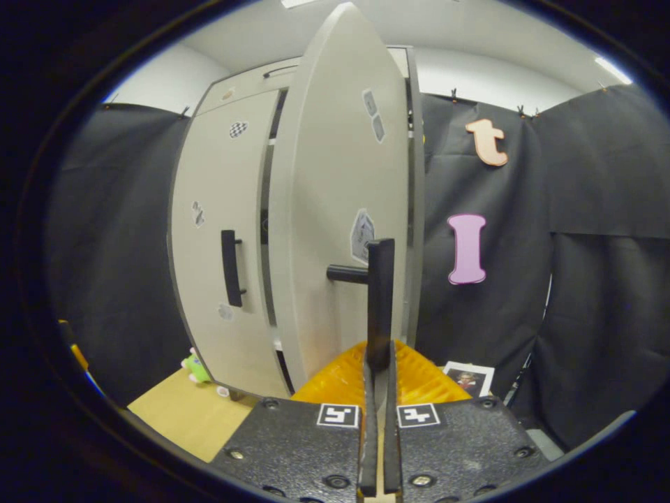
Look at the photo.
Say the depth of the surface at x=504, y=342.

9.9 inches

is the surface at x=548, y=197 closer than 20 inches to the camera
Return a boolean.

True

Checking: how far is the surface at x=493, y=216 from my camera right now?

9.3 inches

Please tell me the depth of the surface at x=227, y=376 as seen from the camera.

5.8 inches

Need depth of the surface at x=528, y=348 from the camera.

9.3 inches

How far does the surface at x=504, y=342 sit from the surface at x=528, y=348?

2.5 inches

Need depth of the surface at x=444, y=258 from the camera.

10.3 inches

